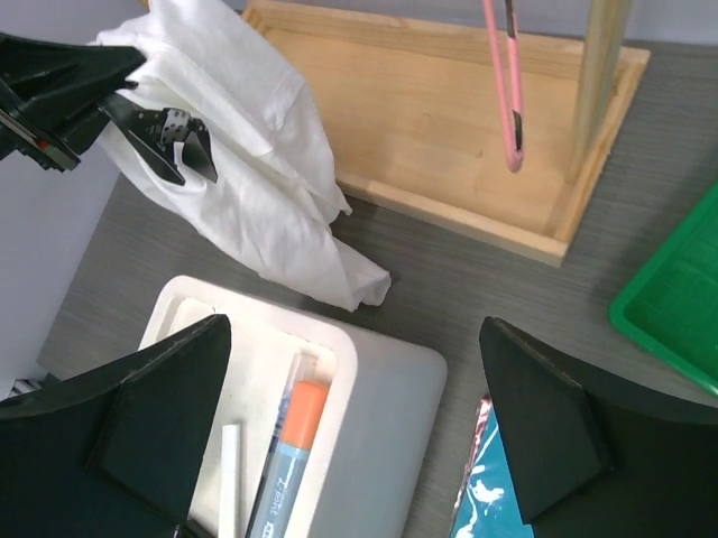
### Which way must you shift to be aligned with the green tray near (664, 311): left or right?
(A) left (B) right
(B) right

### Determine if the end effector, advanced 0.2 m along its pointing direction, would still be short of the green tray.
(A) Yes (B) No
(B) No

